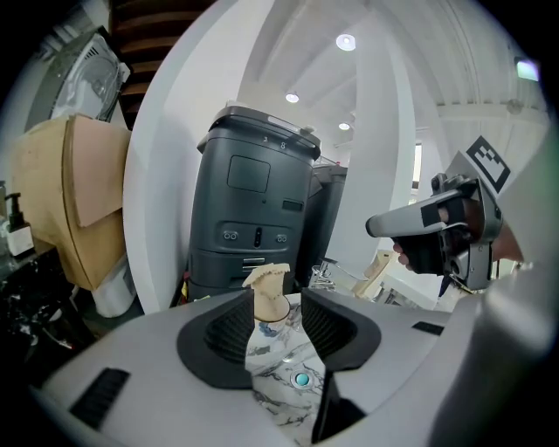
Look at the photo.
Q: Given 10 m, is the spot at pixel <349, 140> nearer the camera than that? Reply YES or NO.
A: YES
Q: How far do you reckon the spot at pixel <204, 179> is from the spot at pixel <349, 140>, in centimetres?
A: 780.7 cm
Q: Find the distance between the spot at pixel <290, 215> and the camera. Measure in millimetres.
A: 608 mm
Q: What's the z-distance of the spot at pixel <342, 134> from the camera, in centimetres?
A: 549.9 cm
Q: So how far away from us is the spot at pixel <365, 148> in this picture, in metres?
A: 0.471 m
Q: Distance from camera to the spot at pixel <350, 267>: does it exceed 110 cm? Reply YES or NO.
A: NO
